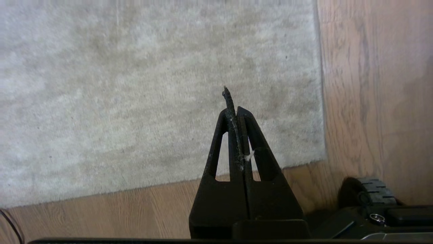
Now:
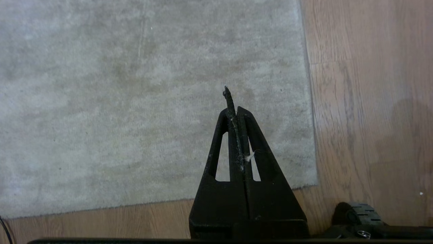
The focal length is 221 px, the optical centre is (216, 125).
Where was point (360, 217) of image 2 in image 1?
[371, 194]
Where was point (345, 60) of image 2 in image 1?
[363, 16]
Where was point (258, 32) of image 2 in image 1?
out of view
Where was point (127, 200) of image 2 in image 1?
[125, 184]
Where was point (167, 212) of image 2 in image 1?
[168, 194]
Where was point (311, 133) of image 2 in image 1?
[320, 104]
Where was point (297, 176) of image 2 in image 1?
[303, 152]
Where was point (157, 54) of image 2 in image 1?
[139, 21]
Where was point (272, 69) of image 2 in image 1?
[275, 32]
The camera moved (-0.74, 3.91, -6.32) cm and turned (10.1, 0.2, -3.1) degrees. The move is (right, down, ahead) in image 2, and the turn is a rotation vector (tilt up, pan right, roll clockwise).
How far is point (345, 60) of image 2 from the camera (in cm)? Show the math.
Same point in image 1: (363, 16)
Lens distortion: small
Without the rotation = (363, 16) rotated by (-10.1, -0.2, 3.1) degrees = (357, 68)
Shift in x = 357 - 345 = 12 px
Pixels from centre = 357 - 216 = 141 px
Depth = (focal length * move right - pixels from centre * move ahead) / shift = (221 * (-0.74) - 141 * (-6.32)) / 12 = (-163.54 - (-891.12)) / 12 = 727.58 / 12 = 60.6 cm
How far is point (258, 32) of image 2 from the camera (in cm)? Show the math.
Same point in image 1: out of view, so can't triangulate
Depth by eye: about 61.7 cm
